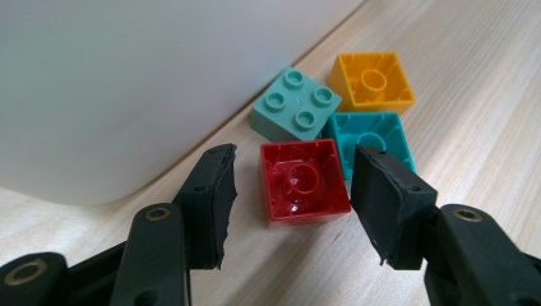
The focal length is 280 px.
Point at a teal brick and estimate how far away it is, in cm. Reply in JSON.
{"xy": [295, 105], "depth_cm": 12.9}
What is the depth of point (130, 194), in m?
0.123
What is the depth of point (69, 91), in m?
0.060
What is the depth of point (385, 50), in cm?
17.4
